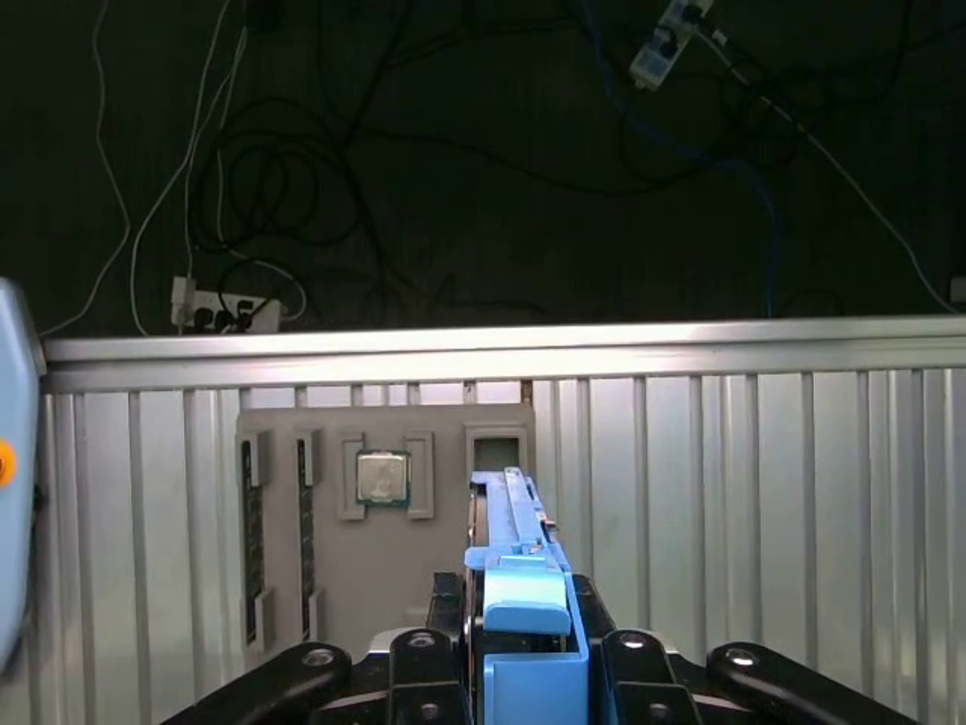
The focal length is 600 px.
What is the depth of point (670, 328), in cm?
41.8
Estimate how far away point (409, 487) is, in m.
0.401
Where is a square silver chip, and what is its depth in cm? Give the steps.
Position in the image: (381, 472)
Endpoints: (383, 450), (383, 505)
Size in the image = 505 - 450 = 55 px
Real size ~ 3.7 cm
Distance = focal length * real size / size in the image = 600 * 3.7 / 55 = 40.4 cm
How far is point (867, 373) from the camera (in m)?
0.419
